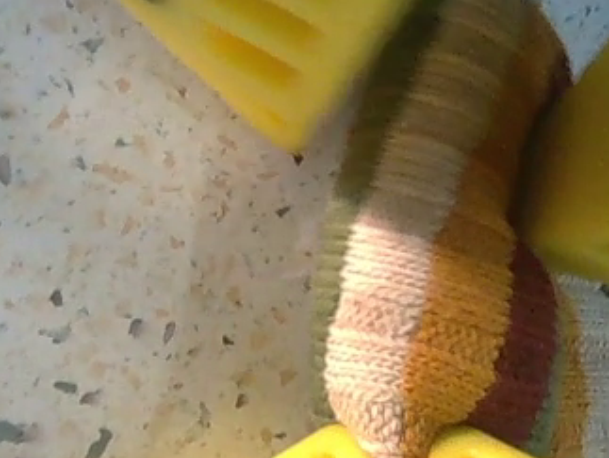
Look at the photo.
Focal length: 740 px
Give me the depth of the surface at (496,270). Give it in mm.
It's about 94 mm away.
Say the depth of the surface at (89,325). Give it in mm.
98 mm.
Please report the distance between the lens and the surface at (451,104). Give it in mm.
The camera is 98 mm from the surface at (451,104).
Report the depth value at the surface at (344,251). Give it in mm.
95 mm.
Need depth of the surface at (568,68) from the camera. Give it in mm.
The camera is 113 mm from the surface at (568,68).
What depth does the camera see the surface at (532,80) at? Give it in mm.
That's 104 mm.
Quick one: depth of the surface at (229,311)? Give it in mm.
Roughly 106 mm.
